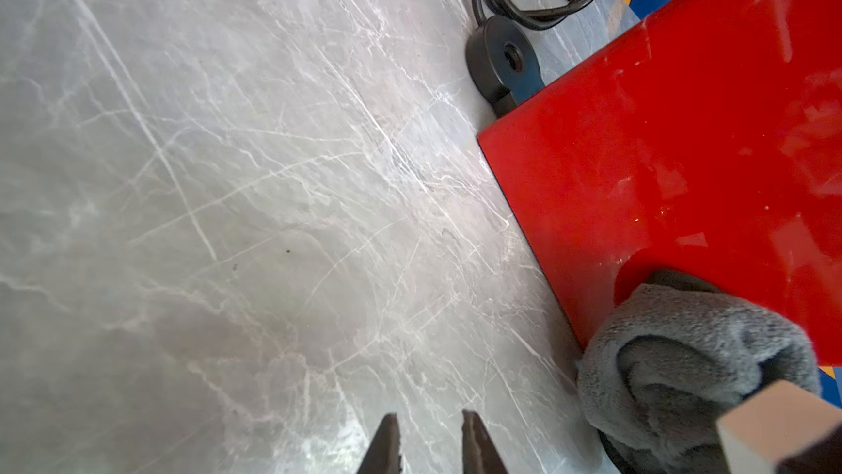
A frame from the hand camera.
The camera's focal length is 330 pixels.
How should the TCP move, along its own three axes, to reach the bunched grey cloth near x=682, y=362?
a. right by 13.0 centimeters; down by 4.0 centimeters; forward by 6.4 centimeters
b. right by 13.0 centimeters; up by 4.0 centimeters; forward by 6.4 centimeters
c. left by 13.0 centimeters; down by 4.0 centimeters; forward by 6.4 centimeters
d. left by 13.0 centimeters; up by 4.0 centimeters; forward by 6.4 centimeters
a
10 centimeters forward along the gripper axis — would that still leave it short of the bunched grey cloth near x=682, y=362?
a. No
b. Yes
a
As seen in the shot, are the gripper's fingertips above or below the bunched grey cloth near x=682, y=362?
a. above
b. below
b
